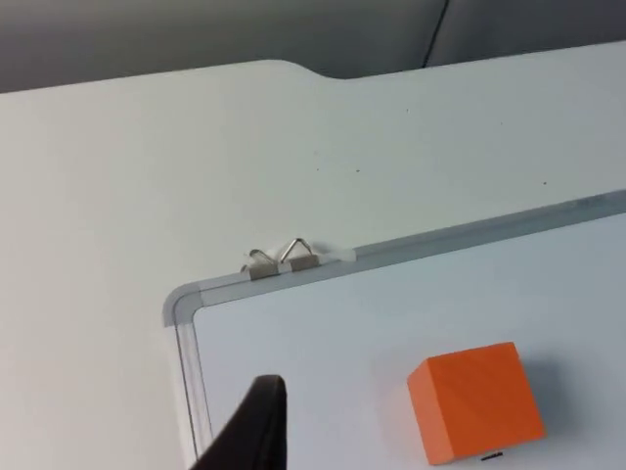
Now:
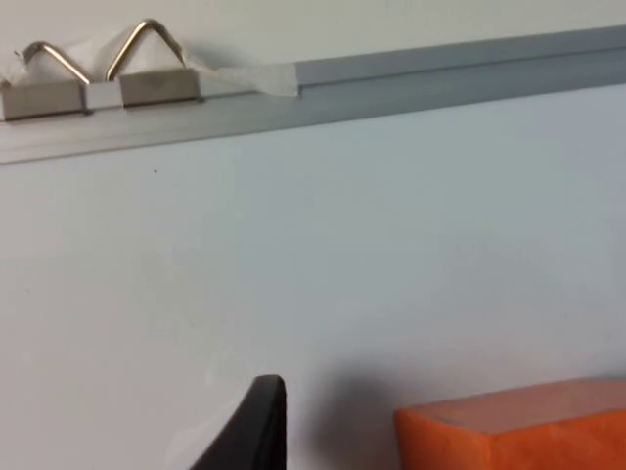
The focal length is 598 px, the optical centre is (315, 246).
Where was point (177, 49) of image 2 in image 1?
[309, 248]
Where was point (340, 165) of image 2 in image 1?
[380, 286]
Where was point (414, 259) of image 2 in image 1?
[415, 322]
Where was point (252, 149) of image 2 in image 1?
[343, 283]
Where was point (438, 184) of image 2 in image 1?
[422, 291]
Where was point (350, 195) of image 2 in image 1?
[385, 298]
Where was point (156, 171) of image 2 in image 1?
[306, 295]
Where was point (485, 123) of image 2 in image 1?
[440, 264]
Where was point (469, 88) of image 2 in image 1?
[431, 250]
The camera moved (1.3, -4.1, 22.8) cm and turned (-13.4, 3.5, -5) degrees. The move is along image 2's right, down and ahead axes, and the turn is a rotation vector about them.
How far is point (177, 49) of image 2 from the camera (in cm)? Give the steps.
Same point in image 1: (309, 248)
Lens distortion: small
With the camera's turn undone = (309, 248) rotated by (13.4, -3.5, 5) degrees = (278, 103)
Shift in x = 278 - 177 = 101 px
Pixels from centre = 278 - 315 = -37 px
Depth = (focal length * move right - pixels from centre * move ahead) / shift = (598 * 1.3 - (-37) * 22.8) / 101 = (777.4 - (-843.6)) / 101 = 1621 / 101 = 16.0 cm
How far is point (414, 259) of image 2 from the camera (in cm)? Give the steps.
Same point in image 1: (415, 322)
Lens distortion: small
With the camera's turn undone = (415, 322) rotated by (13.4, -3.5, 5) degrees = (377, 188)
Shift in y = 188 - 259 = -71 px
Pixels from centre = 188 - 246 = -58 px
Depth = (focal length * move down - pixels from centre * move ahead) / shift = (598 * (-4.1) - (-58) * 22.8) / (-71) = (-2451.8 - (-1322.4)) / (-71) = -1129.4 / (-71) = 15.9 cm
